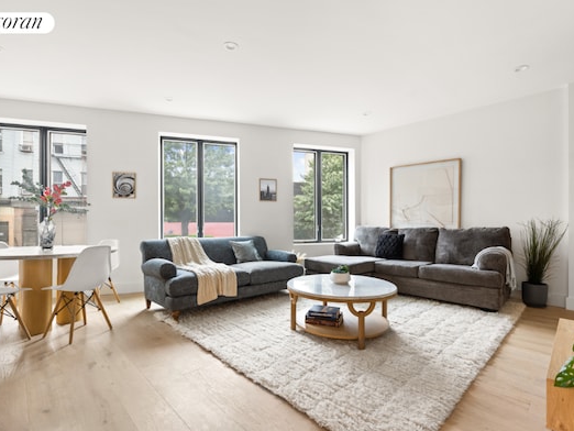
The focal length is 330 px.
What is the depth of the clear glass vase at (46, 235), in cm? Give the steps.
Edge pixels: (46, 217), (46, 249)
True span ≈ 32.1 cm
Span in the image = 249 − 217 = 32 px
Distance from the camera = focal length × true span / span in the image = 330 × 32.1 / 32 = 331.0 cm
